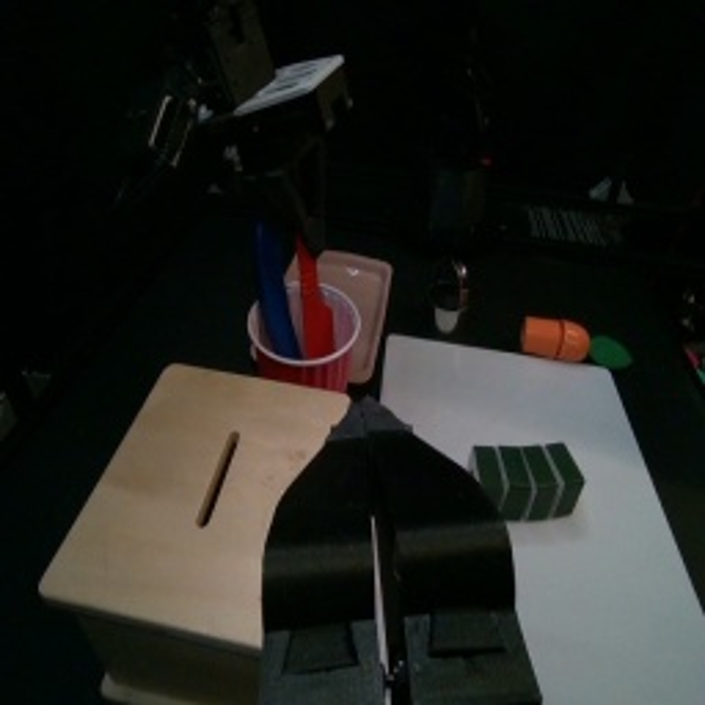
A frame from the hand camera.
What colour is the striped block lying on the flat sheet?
Dark green with pale stripes
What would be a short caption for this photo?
Robot gripper above a cluttered dark table
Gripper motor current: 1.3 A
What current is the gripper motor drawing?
1.3 A
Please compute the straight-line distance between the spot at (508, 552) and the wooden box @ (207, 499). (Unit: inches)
It comes to 8.8 inches.
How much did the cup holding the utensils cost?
Can't tell from the photo
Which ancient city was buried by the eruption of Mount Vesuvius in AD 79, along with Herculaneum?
Pompeii was buried by that eruption.
